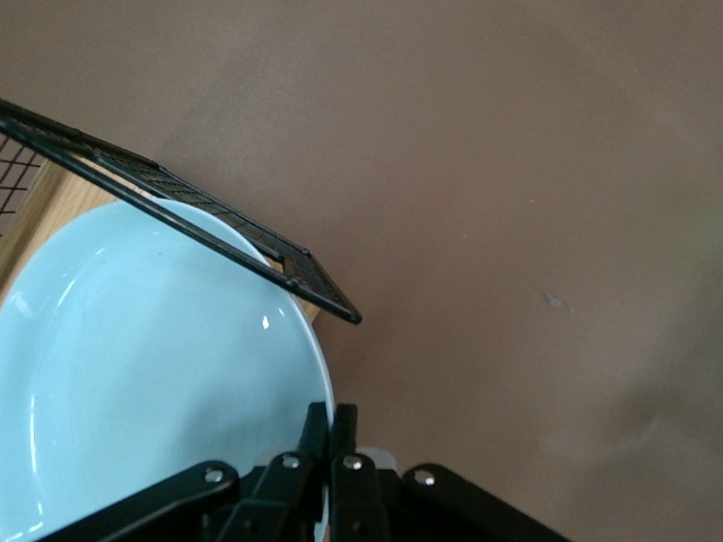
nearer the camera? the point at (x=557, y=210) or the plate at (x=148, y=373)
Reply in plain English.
The point at (x=557, y=210) and the plate at (x=148, y=373) differ in depth, and the closer of them is the plate at (x=148, y=373).
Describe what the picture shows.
A black gripper is at the edge of a shiny light-blue plate, next to a black wire mesh rack or basket and a piece of light wood, with a plain brown surface filling the rest of the view.
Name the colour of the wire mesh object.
Black
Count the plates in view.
One
